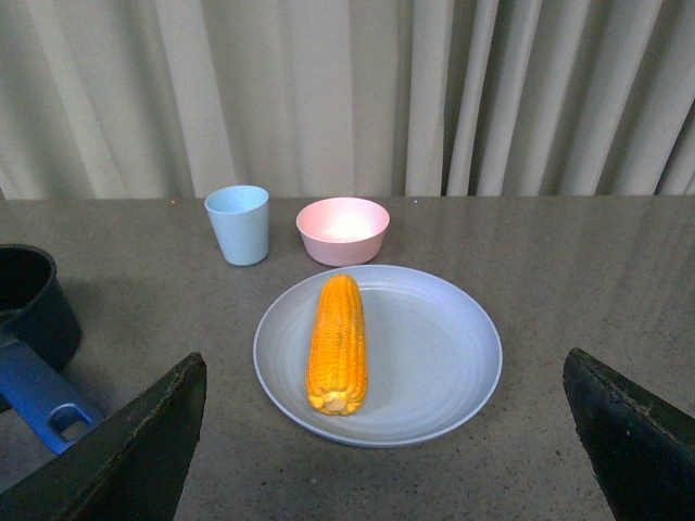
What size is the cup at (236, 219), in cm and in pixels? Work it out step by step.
Real size: about 10.1 cm
Opposite edges: (236, 186), (236, 265)
Size in the image = 265 - 186 = 79 px
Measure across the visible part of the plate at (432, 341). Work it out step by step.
Real size: about 21.7 cm
Opposite edges: (253, 356), (502, 356)
Size in the image = 502 - 253 = 249 px
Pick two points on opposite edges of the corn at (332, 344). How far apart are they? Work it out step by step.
Real size: about 4.6 cm
Opposite edges: (311, 344), (365, 344)
Size in the image = 365 - 311 = 54 px
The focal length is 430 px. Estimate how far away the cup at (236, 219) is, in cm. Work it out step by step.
Depth = focal length * real size / size in the image = 430 * 10.1 / 79 = 55.0 cm
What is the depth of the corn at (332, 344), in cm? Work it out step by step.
Depth = focal length * real size / size in the image = 430 * 4.6 / 54 = 36.6 cm
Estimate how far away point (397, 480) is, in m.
0.312
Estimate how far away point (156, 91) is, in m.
0.644
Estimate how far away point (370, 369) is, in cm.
39.3
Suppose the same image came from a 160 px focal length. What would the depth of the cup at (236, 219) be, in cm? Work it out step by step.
Depth = focal length * real size / size in the image = 160 * 10.1 / 79 = 20.5 cm
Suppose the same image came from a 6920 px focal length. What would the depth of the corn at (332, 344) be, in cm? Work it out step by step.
Depth = focal length * real size / size in the image = 6920 * 4.6 / 54 = 589.5 cm
